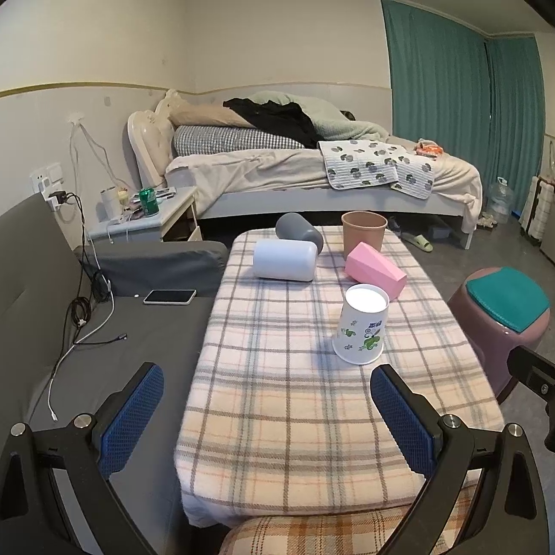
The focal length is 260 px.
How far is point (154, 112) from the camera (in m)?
1.363
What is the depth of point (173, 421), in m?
0.458
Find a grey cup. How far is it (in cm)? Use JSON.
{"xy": [299, 233], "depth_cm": 48.4}
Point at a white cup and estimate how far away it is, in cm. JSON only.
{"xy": [285, 259], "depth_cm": 42.8}
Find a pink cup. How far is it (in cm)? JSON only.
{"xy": [376, 270], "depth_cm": 38.7}
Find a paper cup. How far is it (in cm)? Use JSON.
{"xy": [361, 325], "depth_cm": 27.9}
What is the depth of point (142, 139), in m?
1.141
